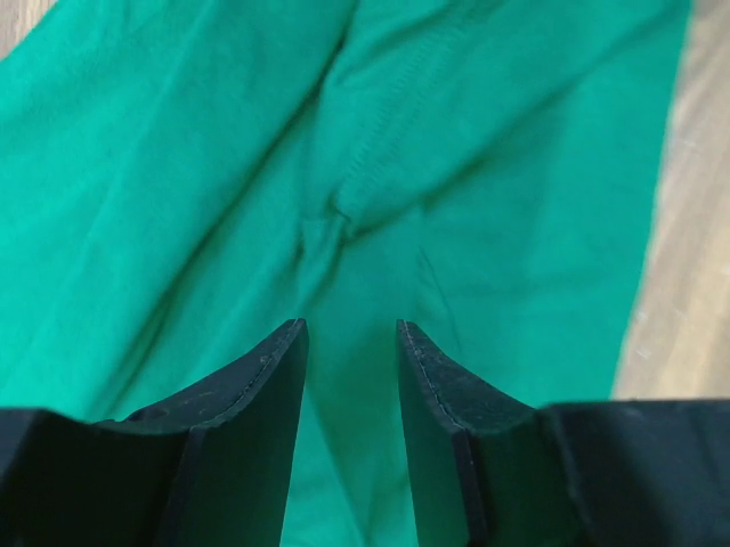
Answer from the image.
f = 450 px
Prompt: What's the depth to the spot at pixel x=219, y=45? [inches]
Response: Depth: 6 inches.

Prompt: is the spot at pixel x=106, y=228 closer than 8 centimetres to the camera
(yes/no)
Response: No

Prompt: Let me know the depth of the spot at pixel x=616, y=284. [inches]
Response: Depth: 7 inches.

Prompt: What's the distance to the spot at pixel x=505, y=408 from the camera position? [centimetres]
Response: Looks like 7 centimetres.

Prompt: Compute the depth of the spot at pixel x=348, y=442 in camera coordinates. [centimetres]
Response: Maybe 18 centimetres.

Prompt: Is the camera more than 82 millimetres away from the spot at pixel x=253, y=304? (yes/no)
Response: Yes

